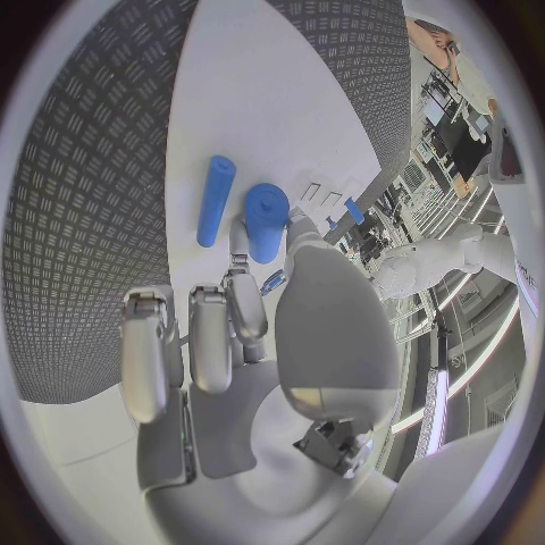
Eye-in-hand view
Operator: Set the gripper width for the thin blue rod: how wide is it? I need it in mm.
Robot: approx. 12mm
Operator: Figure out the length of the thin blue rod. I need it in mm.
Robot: approx. 49mm
